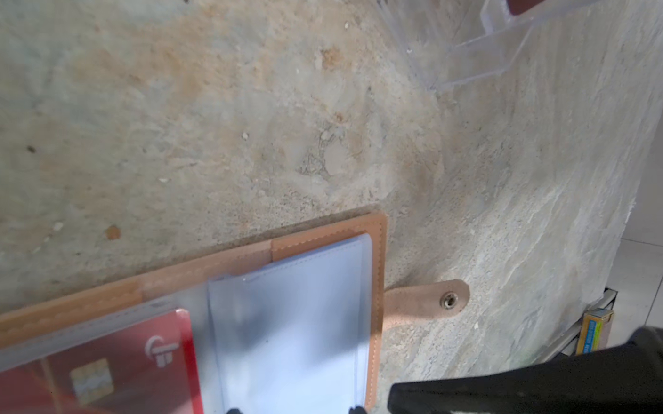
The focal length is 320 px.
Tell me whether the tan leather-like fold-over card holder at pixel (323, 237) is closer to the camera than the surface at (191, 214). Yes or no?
no
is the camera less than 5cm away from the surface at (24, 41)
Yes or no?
no
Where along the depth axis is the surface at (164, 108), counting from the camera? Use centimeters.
around 8.4cm
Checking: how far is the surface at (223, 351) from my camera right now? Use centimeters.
around 10.2cm
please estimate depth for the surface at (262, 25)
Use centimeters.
around 9.9cm
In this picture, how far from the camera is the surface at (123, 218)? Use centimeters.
around 8.1cm
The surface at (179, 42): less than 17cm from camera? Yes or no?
yes
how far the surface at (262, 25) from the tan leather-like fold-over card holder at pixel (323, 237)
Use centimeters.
around 7.1cm
